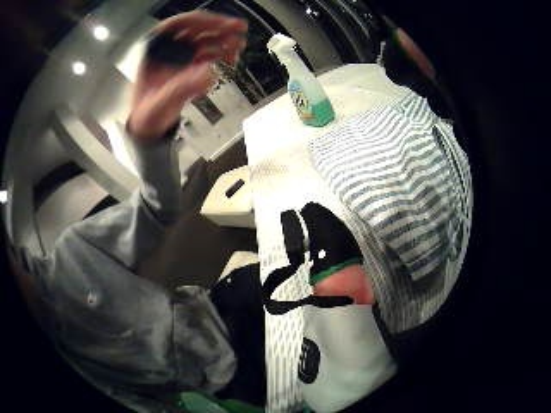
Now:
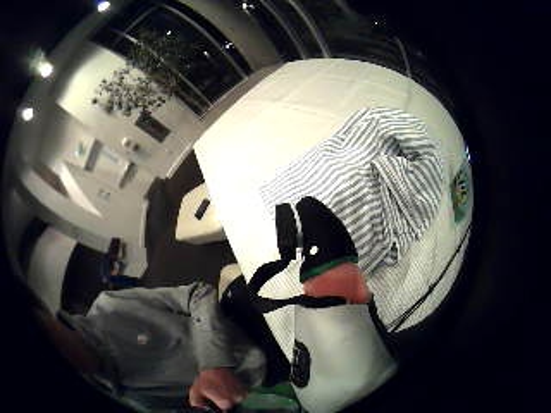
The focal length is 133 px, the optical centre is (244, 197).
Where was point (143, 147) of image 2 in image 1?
[194, 125]
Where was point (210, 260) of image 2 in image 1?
[228, 242]
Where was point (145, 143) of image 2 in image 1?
[197, 122]
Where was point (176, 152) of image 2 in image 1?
[224, 138]
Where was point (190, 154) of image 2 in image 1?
[237, 142]
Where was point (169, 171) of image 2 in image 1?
[214, 154]
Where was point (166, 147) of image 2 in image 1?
[216, 130]
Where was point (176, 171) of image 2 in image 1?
[220, 156]
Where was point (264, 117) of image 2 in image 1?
hidden
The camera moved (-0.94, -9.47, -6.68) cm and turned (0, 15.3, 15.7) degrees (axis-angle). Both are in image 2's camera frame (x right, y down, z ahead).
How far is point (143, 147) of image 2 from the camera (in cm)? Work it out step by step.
In image 1: (194, 125)
Lens distortion: too large to triangulate
Estimated depth ≈ 215.3 cm
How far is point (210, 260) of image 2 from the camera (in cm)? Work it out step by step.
In image 1: (228, 242)
Lens distortion: too large to triangulate
Estimated depth ≈ 106.2 cm
